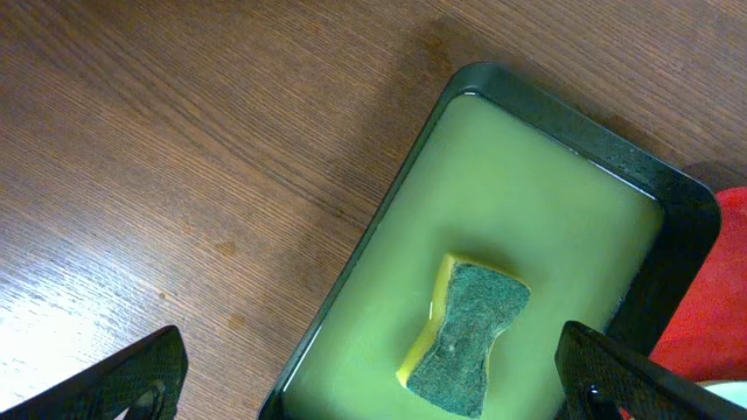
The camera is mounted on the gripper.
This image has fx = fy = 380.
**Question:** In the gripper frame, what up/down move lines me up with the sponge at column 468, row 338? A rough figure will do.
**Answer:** down 0.11 m

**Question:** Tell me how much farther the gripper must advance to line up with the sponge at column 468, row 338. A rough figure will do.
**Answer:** 0.11 m

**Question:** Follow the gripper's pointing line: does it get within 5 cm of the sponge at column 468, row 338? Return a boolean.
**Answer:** false

